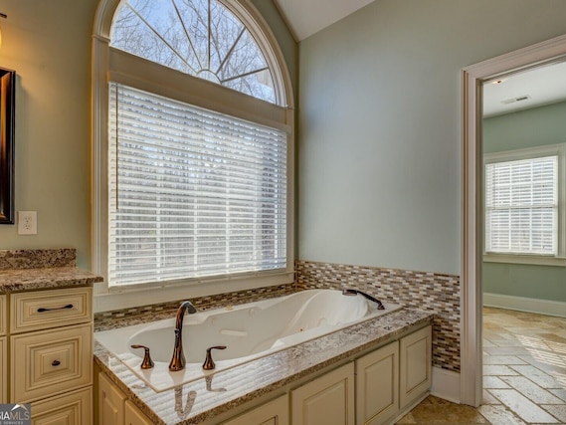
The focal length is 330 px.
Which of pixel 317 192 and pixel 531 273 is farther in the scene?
pixel 531 273

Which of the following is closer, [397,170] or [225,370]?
[225,370]

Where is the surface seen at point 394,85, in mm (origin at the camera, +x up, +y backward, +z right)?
(1027, -2640, 899)

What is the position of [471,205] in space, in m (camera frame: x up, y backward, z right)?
(0.05, -2.19, 1.27)

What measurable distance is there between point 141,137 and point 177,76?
1.86 ft

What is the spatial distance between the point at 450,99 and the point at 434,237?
99 centimetres

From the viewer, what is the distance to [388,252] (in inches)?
104

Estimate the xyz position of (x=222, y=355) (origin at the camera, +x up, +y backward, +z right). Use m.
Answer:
(-1.04, -2.39, -0.44)

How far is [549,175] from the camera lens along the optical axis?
174 inches

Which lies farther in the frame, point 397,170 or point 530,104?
point 530,104

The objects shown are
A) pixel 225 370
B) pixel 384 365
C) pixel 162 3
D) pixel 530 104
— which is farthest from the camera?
pixel 530 104

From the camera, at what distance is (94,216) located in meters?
2.02

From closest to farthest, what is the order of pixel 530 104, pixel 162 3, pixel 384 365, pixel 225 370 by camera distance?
pixel 225 370, pixel 384 365, pixel 162 3, pixel 530 104

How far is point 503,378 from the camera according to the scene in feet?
8.39

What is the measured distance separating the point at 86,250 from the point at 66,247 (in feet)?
0.34

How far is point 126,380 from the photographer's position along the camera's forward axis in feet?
4.36

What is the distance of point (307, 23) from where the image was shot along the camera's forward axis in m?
3.19

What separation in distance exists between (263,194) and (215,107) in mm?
858

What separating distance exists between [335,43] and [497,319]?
390 centimetres

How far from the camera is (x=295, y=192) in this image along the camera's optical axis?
3.37 m

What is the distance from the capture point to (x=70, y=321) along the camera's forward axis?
149cm

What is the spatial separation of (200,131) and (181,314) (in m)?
1.45

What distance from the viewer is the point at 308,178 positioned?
3.28 meters
